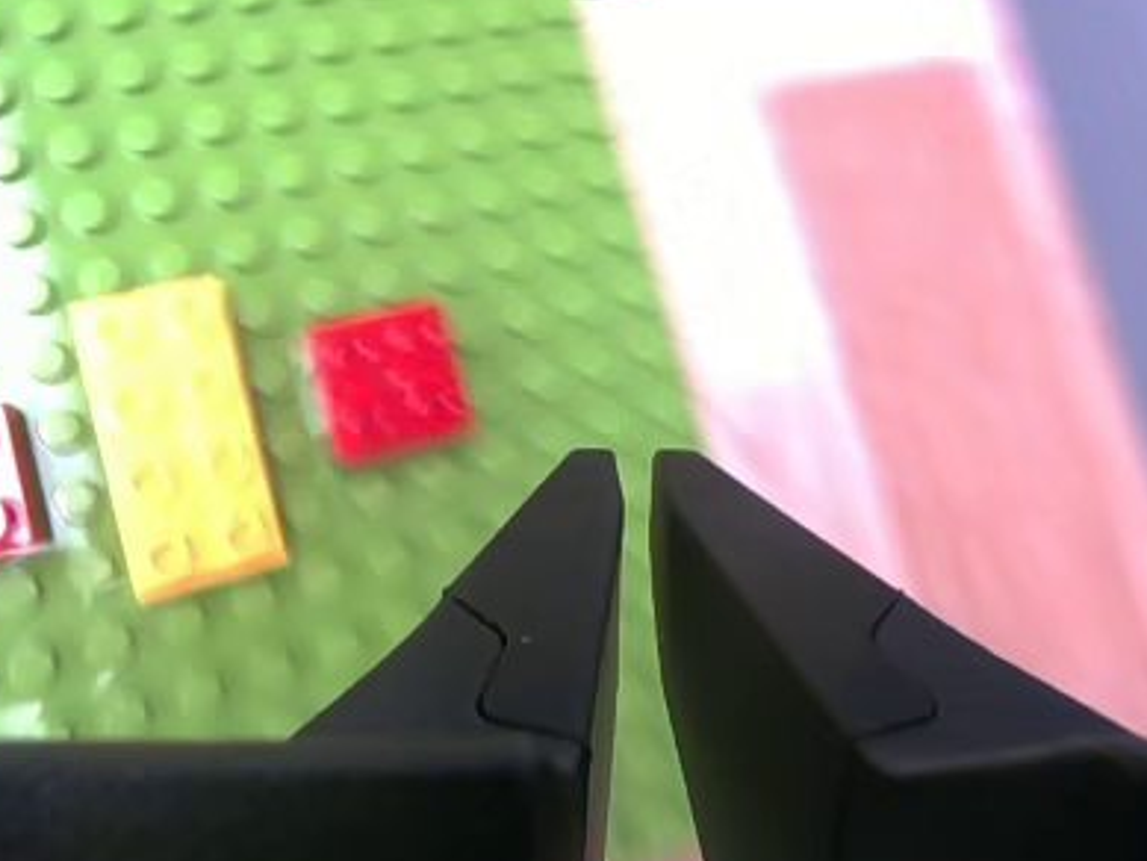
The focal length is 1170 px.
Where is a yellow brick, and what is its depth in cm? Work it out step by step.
Position in the image: (157, 352)
Endpoints: (144, 289), (212, 582)
Apparent size = √((212 - 144)² + (582 - 289)²) = 301 px
Physical size ≈ 6.6 cm
Distance = focal length × physical size / apparent size = 1170 × 6.6 / 301 = 25.7 cm
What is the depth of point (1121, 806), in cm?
3.7
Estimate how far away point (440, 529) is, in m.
0.283
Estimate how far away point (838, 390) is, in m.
0.323
